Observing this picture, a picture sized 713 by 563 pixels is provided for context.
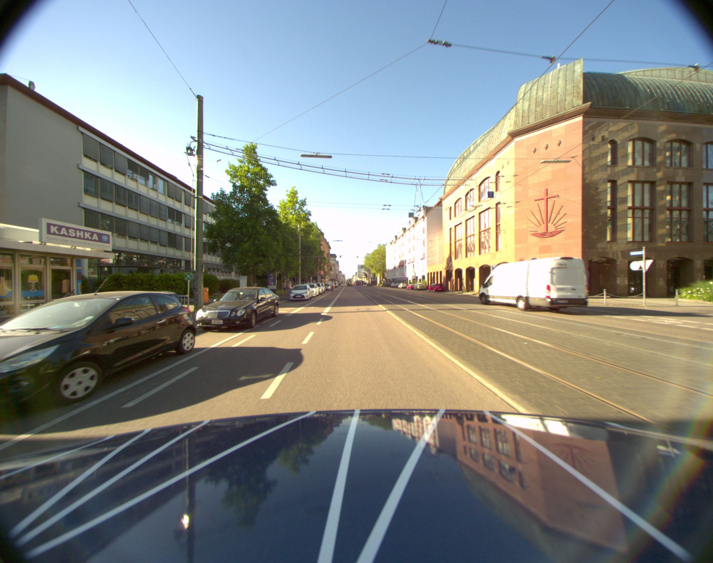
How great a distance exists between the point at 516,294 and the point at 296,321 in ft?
38.7

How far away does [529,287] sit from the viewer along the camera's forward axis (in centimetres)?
1272

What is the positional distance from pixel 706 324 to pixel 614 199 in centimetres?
1761

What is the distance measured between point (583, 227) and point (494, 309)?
15144 mm

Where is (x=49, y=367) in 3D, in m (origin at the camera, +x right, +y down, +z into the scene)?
(-3.95, 1.06, 3.21)

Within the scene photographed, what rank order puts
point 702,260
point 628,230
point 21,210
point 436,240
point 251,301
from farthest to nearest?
point 436,240, point 702,260, point 628,230, point 21,210, point 251,301

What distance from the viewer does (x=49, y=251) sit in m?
10.5

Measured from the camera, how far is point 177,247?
1338 inches

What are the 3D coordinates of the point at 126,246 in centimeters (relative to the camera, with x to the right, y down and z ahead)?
(-2433, -396, 2637)

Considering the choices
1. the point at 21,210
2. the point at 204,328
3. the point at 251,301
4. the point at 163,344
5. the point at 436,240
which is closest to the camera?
the point at 163,344

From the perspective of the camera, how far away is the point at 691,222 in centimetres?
2258

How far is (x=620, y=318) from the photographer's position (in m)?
11.3

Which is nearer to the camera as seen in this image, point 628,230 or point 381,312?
point 381,312

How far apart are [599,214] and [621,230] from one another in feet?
8.10

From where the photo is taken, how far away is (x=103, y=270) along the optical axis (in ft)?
78.0

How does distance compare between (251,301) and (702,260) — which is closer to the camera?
(251,301)

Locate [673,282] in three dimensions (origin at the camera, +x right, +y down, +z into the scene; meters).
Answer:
(32.85, -0.20, 26.06)

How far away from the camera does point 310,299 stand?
24.8 metres

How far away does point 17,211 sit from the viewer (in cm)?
1764

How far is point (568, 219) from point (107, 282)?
3640cm

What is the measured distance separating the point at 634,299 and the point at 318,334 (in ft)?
88.6

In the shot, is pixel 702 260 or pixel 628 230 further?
pixel 702 260

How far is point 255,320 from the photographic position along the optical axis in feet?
30.9
